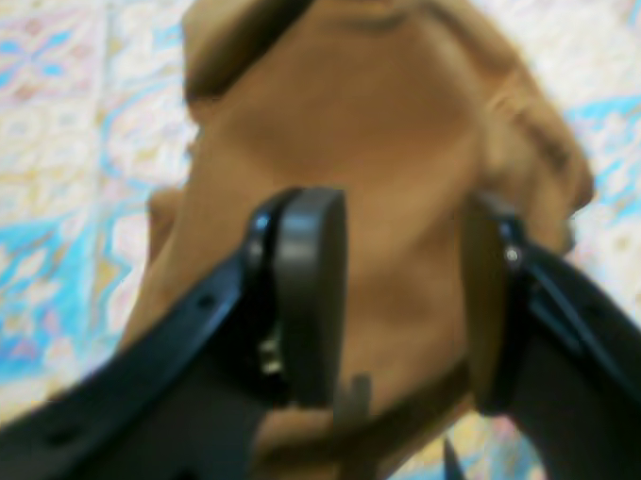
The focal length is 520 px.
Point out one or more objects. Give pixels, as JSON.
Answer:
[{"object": "t-shirt", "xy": [375, 124]}]

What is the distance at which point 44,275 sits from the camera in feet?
0.93

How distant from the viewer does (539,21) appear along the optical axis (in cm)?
35.0

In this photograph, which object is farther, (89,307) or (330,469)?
(89,307)

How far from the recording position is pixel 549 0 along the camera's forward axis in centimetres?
36.1

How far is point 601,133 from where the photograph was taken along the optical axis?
296mm

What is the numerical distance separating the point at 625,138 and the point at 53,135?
34.2 centimetres

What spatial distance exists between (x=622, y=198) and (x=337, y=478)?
8.34 inches

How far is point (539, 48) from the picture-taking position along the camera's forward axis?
0.34 meters

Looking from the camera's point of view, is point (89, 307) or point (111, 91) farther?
point (111, 91)

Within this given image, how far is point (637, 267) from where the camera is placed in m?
0.25

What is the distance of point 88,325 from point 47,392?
34 mm

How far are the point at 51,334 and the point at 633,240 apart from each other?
0.30 m

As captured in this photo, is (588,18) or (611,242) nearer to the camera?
(611,242)

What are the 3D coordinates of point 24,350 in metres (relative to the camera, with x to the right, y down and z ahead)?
(-0.137, 0.052, 0.263)

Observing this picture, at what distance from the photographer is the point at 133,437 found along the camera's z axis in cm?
6.1

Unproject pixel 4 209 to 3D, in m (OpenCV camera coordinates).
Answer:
(-0.169, -0.016, 0.308)

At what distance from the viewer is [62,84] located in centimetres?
35.5
